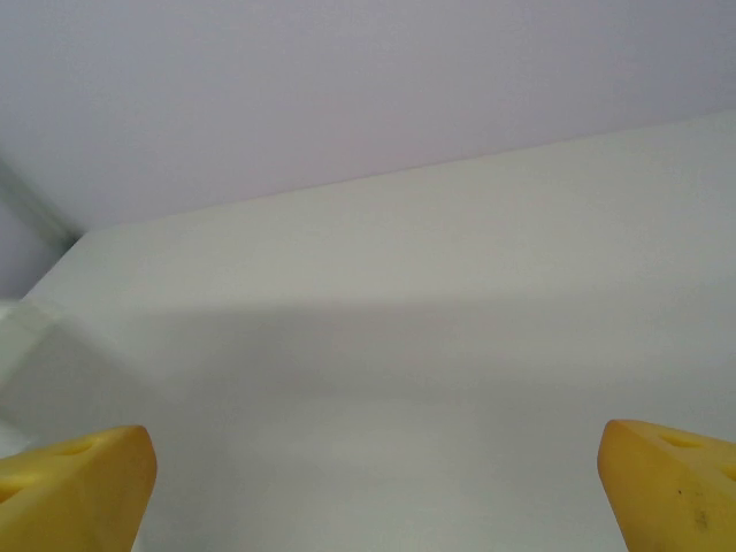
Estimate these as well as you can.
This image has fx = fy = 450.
Q1. Taking the spot at pixel (x=495, y=491) as the closer one, how much farther is the spot at pixel (x=706, y=173), in mm?
A1. 153

Q2. What's the range from the camera to the spot at pixel (x=497, y=35), in mm?
A2. 485

Q3. How much larger is the depth of the spot at pixel (x=205, y=176) than that of the spot at pixel (x=699, y=147), in mm?
A3. 208

Q4. Which one is less deep in the scene, the spot at pixel (x=59, y=466) or the spot at pixel (x=130, y=211)?
A4. spot at pixel (x=59, y=466)

Q5. If you stretched a string from the spot at pixel (x=205, y=176) straight to the spot at pixel (x=497, y=35), how long would it be, in mm?
A5. 452

Q6. Let me check the distance from the spot at pixel (x=706, y=173) to the spot at pixel (x=59, y=466). Use mm.
A6. 556

